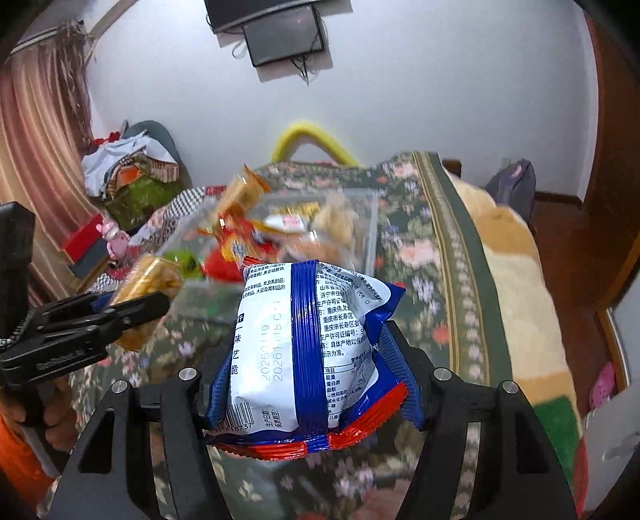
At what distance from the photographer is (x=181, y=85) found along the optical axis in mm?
1095

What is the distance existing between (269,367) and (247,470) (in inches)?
5.76

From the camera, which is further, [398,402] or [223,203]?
[223,203]

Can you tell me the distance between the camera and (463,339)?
185 millimetres

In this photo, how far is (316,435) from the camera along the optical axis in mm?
73

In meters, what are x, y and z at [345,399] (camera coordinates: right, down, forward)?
(0.011, 0.047, 0.077)

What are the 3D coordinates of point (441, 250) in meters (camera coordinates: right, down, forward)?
(0.155, -0.018, 0.272)

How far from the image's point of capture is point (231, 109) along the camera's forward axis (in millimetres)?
1211

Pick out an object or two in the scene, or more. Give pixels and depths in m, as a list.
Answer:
- cake (148, 287): 0.150 m
- bin (372, 235): 0.217 m

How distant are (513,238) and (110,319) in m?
0.432

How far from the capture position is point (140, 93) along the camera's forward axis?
1113 mm

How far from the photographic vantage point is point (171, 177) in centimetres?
137.3

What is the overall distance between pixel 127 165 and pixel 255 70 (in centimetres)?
95.9

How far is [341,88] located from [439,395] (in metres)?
1.402

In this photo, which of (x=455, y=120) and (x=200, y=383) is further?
(x=455, y=120)

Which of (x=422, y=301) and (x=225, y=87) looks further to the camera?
(x=225, y=87)

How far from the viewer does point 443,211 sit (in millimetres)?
337

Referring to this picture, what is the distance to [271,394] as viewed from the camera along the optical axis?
7.2cm
